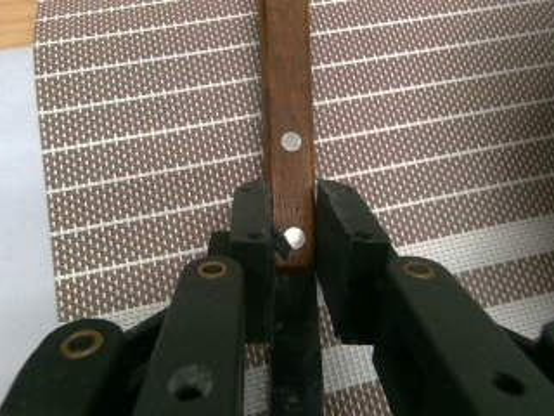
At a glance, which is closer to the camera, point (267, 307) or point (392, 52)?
point (267, 307)

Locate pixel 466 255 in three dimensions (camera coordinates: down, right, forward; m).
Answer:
(0.014, 0.057, 0.117)

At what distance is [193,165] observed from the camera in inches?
4.51

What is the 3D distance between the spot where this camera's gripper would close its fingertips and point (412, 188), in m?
0.041

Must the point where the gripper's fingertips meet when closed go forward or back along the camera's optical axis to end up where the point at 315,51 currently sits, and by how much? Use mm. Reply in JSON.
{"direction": "forward", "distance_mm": 19}

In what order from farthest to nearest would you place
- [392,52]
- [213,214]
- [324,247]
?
[392,52] → [213,214] → [324,247]

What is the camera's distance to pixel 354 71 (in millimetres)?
130

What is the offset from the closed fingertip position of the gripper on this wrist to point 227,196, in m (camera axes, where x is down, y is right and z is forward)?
(-0.005, -0.018, 0.001)

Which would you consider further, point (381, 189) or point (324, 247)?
point (381, 189)

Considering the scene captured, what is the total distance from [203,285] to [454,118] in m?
0.106

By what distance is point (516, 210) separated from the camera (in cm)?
12.3

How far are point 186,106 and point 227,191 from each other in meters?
0.032

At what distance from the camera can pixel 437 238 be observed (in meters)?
0.117

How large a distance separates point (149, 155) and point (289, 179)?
0.150 feet

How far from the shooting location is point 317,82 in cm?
12.8

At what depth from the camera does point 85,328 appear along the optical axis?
5.9 cm

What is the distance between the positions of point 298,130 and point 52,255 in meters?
0.078

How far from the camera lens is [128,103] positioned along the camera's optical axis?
0.386 feet

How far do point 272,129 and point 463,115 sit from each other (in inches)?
2.75

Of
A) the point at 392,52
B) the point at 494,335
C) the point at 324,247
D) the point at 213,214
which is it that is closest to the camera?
the point at 494,335

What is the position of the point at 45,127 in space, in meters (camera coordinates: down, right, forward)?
(-0.025, -0.072, 0.112)

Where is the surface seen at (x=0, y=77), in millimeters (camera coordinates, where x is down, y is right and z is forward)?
(-42, -89, 115)

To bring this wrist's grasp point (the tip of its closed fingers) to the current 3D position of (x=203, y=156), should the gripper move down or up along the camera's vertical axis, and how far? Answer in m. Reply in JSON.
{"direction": "up", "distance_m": 0.018}

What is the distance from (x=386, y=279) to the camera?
0.070 m

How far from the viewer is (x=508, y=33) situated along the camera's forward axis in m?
0.140

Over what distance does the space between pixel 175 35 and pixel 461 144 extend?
0.102m

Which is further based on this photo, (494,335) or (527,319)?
(527,319)
